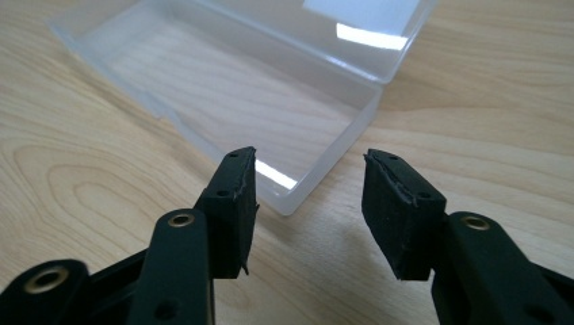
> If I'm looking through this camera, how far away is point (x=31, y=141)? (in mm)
I'd estimate 163 mm.
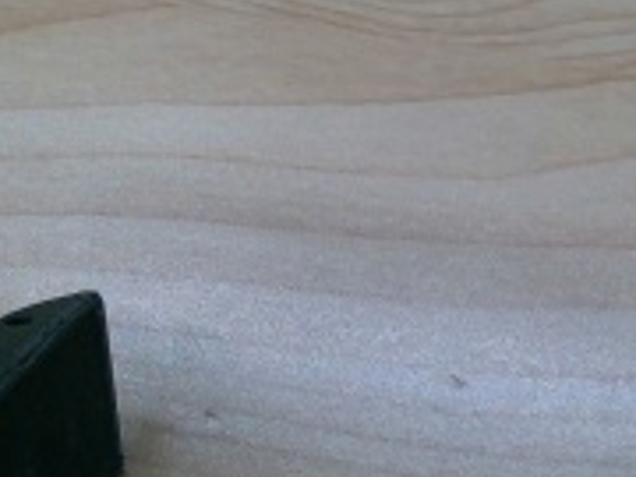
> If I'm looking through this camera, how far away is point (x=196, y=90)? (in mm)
I'd estimate 132 mm.
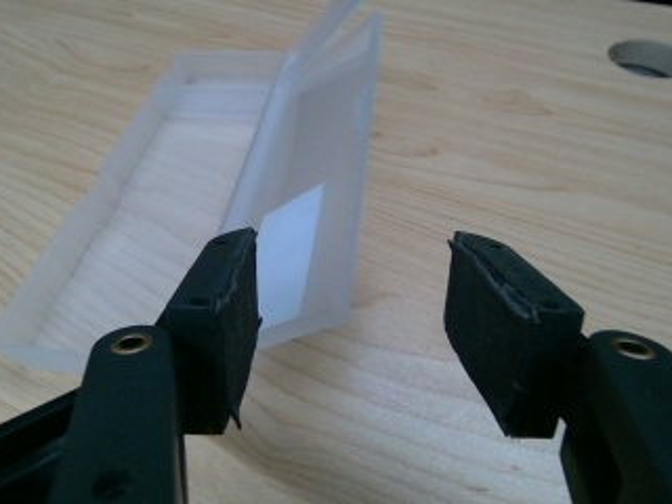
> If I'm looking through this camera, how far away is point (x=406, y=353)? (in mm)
I'd estimate 172 mm.
